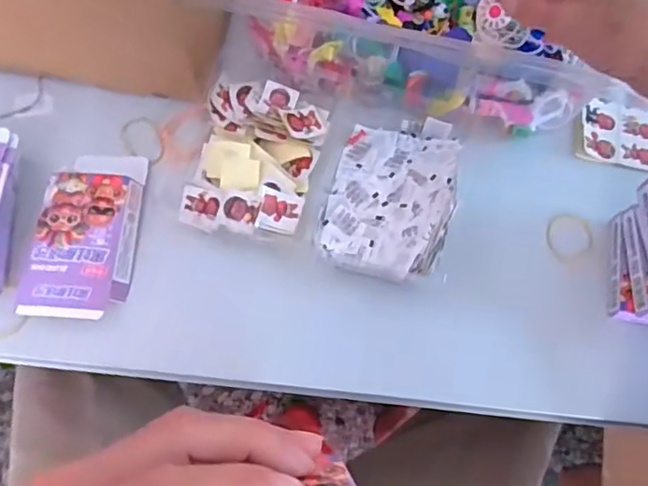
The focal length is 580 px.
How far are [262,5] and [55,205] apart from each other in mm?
237

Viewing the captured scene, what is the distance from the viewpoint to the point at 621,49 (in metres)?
0.307

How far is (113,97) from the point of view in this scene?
549 mm

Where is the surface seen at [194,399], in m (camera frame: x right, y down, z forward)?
(-0.241, 0.292, 1.096)

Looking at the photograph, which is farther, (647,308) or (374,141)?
(374,141)

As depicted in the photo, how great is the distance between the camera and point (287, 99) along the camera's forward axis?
515 millimetres

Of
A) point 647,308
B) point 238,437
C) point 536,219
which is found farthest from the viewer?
point 536,219

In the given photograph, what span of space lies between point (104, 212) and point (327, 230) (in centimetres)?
18.3

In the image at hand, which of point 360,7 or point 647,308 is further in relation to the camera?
point 360,7

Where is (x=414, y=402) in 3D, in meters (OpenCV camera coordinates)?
(0.086, 0.150, 0.538)

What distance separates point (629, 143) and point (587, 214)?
3.74 inches

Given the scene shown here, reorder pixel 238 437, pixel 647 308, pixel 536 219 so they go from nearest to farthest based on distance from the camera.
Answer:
pixel 238 437, pixel 647 308, pixel 536 219

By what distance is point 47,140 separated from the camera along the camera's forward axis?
53.1 centimetres

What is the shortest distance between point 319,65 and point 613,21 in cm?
26.3

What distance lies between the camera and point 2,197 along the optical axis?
1.558 ft

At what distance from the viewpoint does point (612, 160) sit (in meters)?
0.524

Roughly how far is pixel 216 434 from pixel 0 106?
47.2cm

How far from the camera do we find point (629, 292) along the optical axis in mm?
457

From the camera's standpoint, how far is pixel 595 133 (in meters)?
0.531

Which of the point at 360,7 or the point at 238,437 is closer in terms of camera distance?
the point at 238,437

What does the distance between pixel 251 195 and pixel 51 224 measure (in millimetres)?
160

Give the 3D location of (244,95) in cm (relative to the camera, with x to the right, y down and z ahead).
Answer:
(-6.9, -13.0, 51.2)

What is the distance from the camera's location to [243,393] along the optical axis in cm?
112.4
